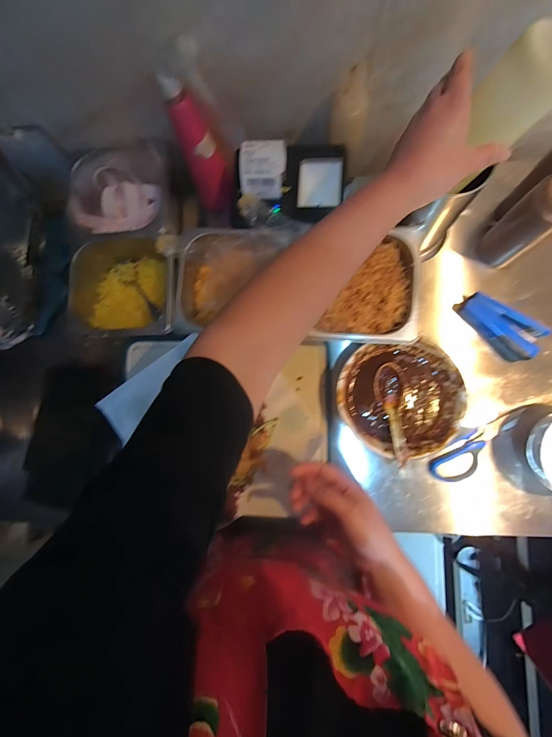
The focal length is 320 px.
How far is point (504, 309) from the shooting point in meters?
0.484

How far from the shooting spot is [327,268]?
27.4 centimetres

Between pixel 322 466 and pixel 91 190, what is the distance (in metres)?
0.606

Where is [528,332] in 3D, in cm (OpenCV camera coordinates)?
(38.2, -5.4, 48.1)

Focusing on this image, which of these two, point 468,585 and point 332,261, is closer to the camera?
point 332,261

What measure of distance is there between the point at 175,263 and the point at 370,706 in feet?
1.691

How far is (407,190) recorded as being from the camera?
0.285m

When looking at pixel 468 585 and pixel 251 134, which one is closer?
pixel 251 134

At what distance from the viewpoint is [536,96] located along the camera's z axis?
28.9cm

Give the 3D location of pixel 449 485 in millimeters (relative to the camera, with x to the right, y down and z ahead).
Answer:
(632, 427, 1158)

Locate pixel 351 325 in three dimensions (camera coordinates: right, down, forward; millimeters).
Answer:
(105, -61, 446)

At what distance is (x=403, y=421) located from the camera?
474 mm

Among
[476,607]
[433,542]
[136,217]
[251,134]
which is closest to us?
[251,134]

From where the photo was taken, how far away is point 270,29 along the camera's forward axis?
37.7 cm

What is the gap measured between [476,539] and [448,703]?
985 mm

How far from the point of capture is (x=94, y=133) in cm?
50.5

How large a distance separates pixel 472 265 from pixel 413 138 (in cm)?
40.6

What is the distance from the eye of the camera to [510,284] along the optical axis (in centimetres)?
53.0

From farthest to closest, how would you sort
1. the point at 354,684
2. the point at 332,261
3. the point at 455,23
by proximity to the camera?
the point at 455,23
the point at 332,261
the point at 354,684

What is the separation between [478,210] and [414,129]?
38.9cm

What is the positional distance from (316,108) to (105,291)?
442mm

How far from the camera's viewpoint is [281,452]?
1.713 ft
